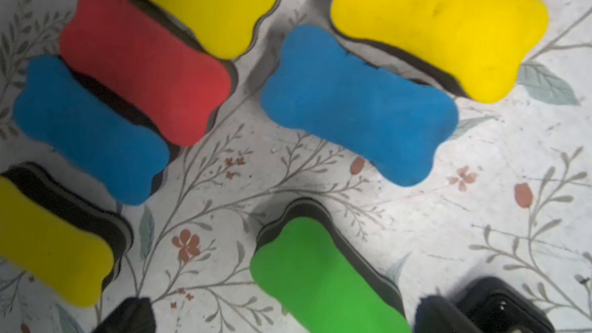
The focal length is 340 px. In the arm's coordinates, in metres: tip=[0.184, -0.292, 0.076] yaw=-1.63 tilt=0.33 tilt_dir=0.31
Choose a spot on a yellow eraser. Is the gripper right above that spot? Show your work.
Yellow eraser: at (409, 4)
Going straight down, the gripper lands at: (293, 228)
Offset right in the picture ≈ 0.041 m
Offset up in the picture ≈ 0.083 m
Picture right, in the arm's axes = (cos(yaw), sin(yaw)) = (cos(-1.63), sin(-1.63)) = (-0.059, -0.998)
Picture up, in the arm's axes = (-sin(yaw), cos(yaw)) = (0.998, -0.059)
Move = offset right × picture right + offset up × picture up = 0.041 × (-0.059, -0.998) + 0.083 × (0.998, -0.059) = (0.080, -0.046) m
Goal = tip + move = (0.184, -0.292) + (0.080, -0.046) = (0.264, -0.338) m
Length of the move = √(0.080² + (-0.046)²) = 0.092 m
Lined up (within 0.02 m)? 0.092 ≥ 0.02, so no
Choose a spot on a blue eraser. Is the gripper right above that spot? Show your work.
Blue eraser: at (348, 102)
Going straight down, the gripper lands at: (293, 228)
Offset right in the picture ≈ 0.021 m
Offset up in the picture ≈ 0.050 m
Picture right, in the arm's axes = (cos(yaw), sin(yaw)) = (cos(-1.63), sin(-1.63)) = (-0.059, -0.998)
Picture up, in the arm's axes = (-sin(yaw), cos(yaw)) = (0.998, -0.059)
Move = offset right × picture right + offset up × picture up = 0.021 × (-0.059, -0.998) + 0.050 × (0.998, -0.059) = (0.049, -0.024) m
Goal = tip + move = (0.184, -0.292) + (0.049, -0.024) = (0.233, -0.316) m
Length of the move = √(0.049² + (-0.024)²) = 0.055 m
Lined up (within 0.02 m)? 0.055 ≥ 0.02, so no
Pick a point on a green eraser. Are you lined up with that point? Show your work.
Green eraser: at (307, 267)
Going straight down, the gripper lands at: (293, 228)
Offset right in the picture ≈ 0.006 m
Offset up in the picture ≈ -0.017 m
Picture right, in the arm's axes = (cos(yaw), sin(yaw)) = (cos(-1.63), sin(-1.63)) = (-0.059, -0.998)
Picture up, in the arm's axes = (-sin(yaw), cos(yaw)) = (0.998, -0.059)
Move = offset right × picture right + offset up × picture up = 0.006 × (-0.059, -0.998) + (-0.017) × (0.998, -0.059) = (-0.017, -0.005) m
Goal = tip + move = (0.184, -0.292) + (-0.017, -0.005) = (0.167, -0.297) m
Length of the move = √((-0.017)² + (-0.005)²) = 0.018 m
Lined up (within 0.02 m)? 0.018 < 0.02, so yes
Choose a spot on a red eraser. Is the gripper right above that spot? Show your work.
Red eraser: at (172, 80)
Going straight down, the gripper lands at: (293, 228)
Offset right in the picture ≈ -0.048 m
Offset up in the picture ≈ 0.058 m
Picture right, in the arm's axes = (cos(yaw), sin(yaw)) = (cos(-1.63), sin(-1.63)) = (-0.059, -0.998)
Picture up, in the arm's axes = (-sin(yaw), cos(yaw)) = (0.998, -0.059)
Move = offset right × picture right + offset up × picture up = -0.048 × (-0.059, -0.998) + 0.058 × (0.998, -0.059) = (0.061, 0.044) m
Goal = tip + move = (0.184, -0.292) + (0.061, 0.044) = (0.245, -0.248) m
Length of the move = √(0.061² + 0.044²) = 0.075 m
Lined up (within 0.02 m)? 0.075 ≥ 0.02, so no
